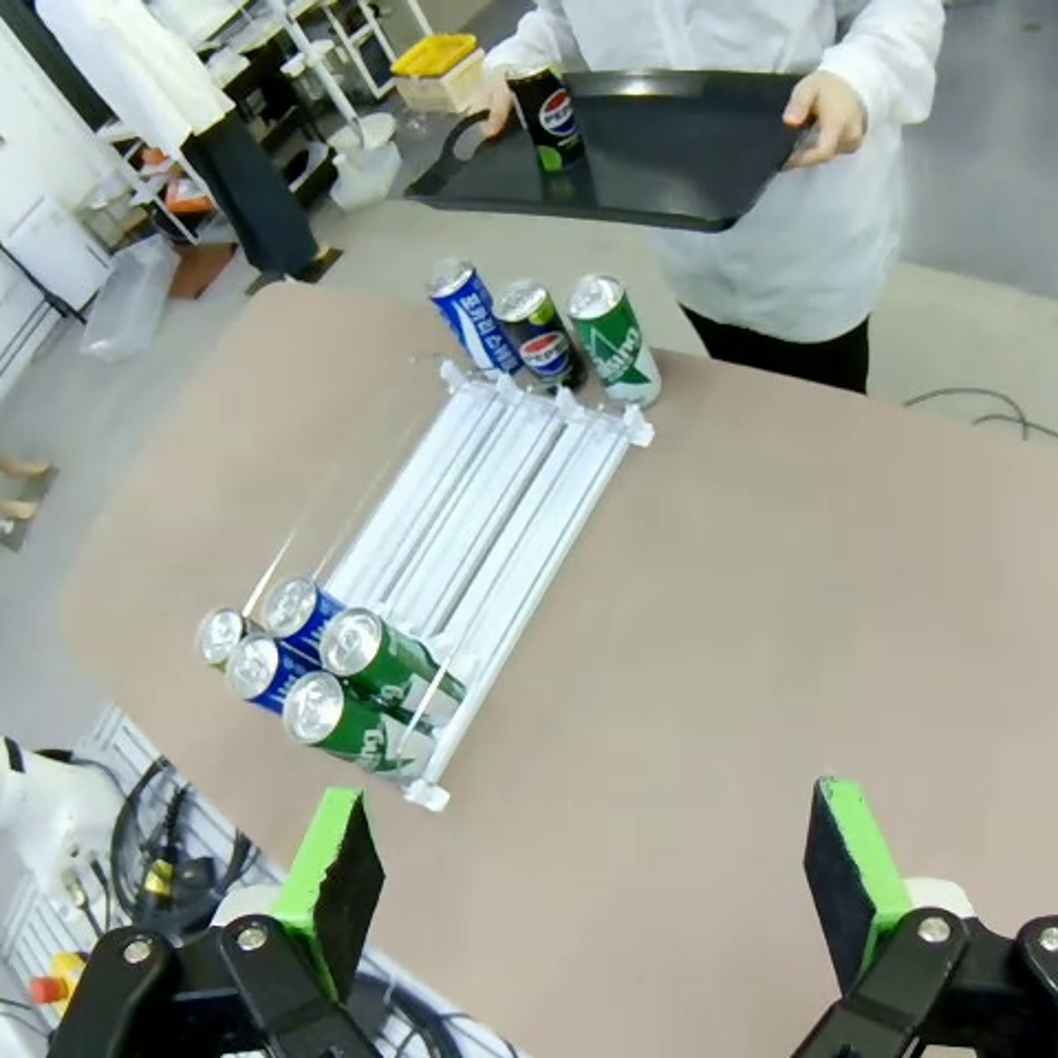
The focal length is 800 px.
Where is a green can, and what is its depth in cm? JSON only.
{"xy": [600, 309], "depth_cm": 63.1}
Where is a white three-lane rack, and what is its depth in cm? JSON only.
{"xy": [459, 552], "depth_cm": 71.6}
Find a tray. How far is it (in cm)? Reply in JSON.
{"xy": [684, 144], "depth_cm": 64.4}
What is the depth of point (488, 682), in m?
0.648
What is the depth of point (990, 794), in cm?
49.2
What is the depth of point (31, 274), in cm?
307.4
